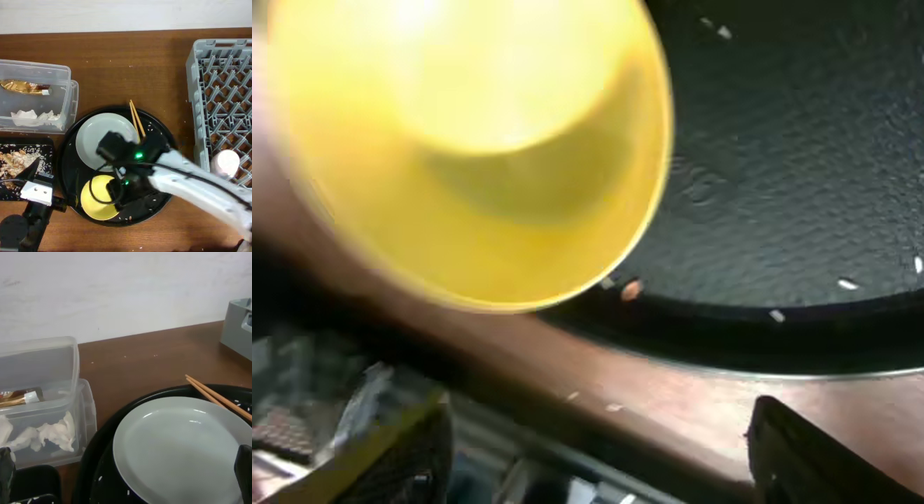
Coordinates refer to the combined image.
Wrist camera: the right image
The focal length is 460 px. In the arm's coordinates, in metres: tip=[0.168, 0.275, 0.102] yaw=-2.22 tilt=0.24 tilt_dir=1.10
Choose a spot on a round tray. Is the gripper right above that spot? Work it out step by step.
Round tray: at (826, 210)
Where the gripper would land: (660, 223)
Offset right in the image ≈ 0.062 m
Offset up in the image ≈ 0.012 m
Image right, in the arm's axes = (cos(yaw), sin(yaw)) = (cos(-2.22), sin(-2.22)) = (-0.605, -0.797)
Image up, in the arm's axes = (-sin(yaw), cos(yaw)) = (0.797, -0.605)
Move = offset right · image right + offset up · image up = 0.062 · (-0.605, -0.797) + 0.012 · (0.797, -0.605) = (-0.028, -0.057) m
Goal = tip + move = (0.168, 0.275) + (-0.028, -0.057) = (0.140, 0.218) m
Distance to move = √((-0.028)² + (-0.057)²) = 0.064 m
Lined up (within 0.02 m)? 0.064 ≥ 0.02, so no
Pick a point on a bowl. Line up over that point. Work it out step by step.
Bowl: at (465, 140)
Where the gripper would land: (660, 223)
Offset right in the image ≈ -0.080 m
Offset up in the image ≈ 0.030 m
Image right, in the arm's axes = (cos(yaw), sin(yaw)) = (cos(-2.22), sin(-2.22)) = (-0.605, -0.797)
Image up, in the arm's axes = (-sin(yaw), cos(yaw)) = (0.797, -0.605)
Move = offset right · image right + offset up · image up = -0.080 · (-0.605, -0.797) + 0.030 · (0.797, -0.605) = (0.072, 0.046) m
Goal = tip + move = (0.168, 0.275) + (0.072, 0.046) = (0.240, 0.321) m
Distance to move = √(0.072² + 0.046²) = 0.085 m
Lined up to begin with (within 0.02 m)? 0.085 ≥ 0.02, so no
